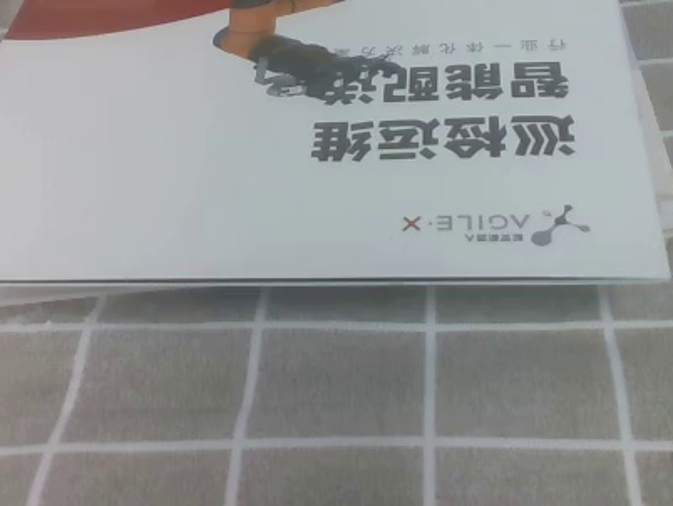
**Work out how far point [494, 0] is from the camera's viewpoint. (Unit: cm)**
33.8

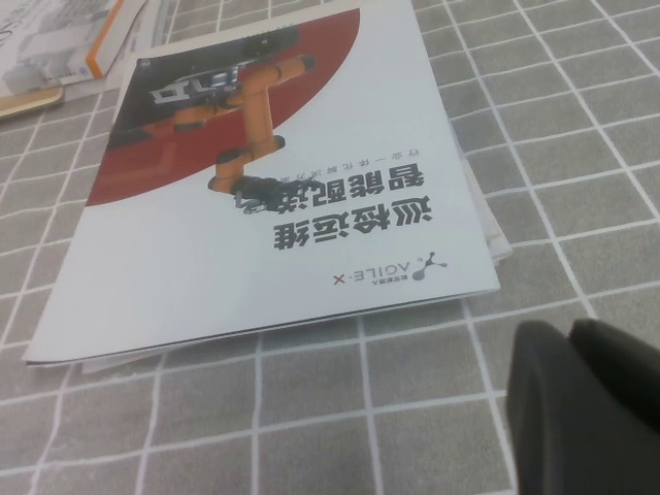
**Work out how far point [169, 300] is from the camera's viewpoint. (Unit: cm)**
28.9

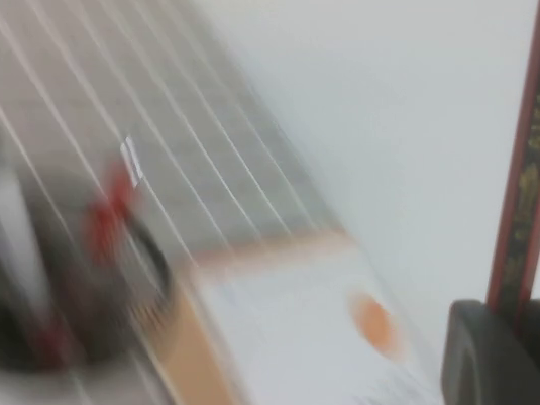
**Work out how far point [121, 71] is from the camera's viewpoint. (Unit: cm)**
43.2

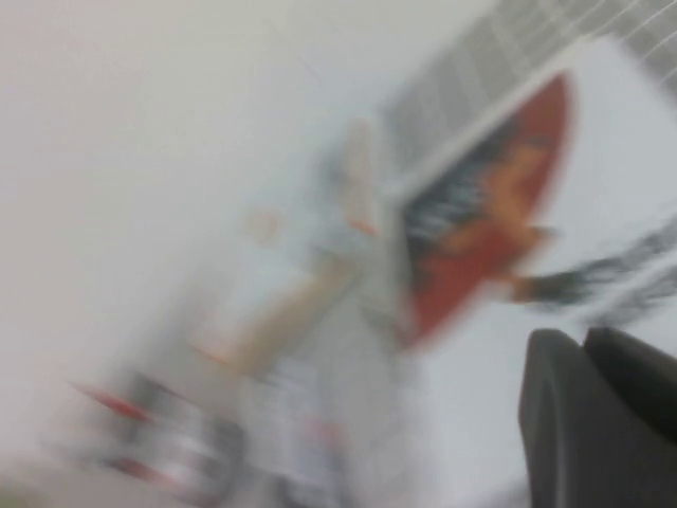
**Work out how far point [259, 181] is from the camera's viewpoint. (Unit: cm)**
77.6

